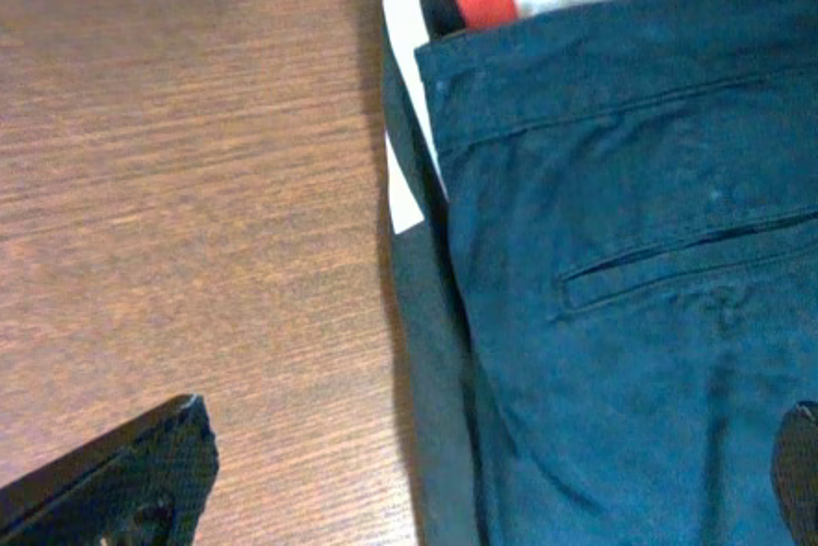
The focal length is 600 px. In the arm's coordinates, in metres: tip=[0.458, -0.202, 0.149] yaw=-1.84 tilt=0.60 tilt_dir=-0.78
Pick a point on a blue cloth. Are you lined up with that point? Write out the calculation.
Blue cloth: at (690, 251)
Where the gripper would land if lowered straight down: (374, 329)
Error right in the image ~ 0.116 m
Error up in the image ~ 0.031 m
Image right, in the arm's axes = (cos(yaw), sin(yaw)) = (cos(-1.84), sin(-1.84)) = (-0.266, -0.964)
Image up, in the arm's axes = (-sin(yaw), cos(yaw)) = (0.964, -0.266)
Move = error right * image right + error up * image up = 0.116 * (-0.266, -0.964) + 0.031 * (0.964, -0.266) = (-0.001, -0.120) m
Target = tip + move = (0.458, -0.202) + (-0.001, -0.120) = (0.457, -0.322) m
Length of the move = sqrt((-0.001)**2 + (-0.120)**2) = 0.120 m
Lined up (within 0.02 m)? 0.120 >= 0.02, so no
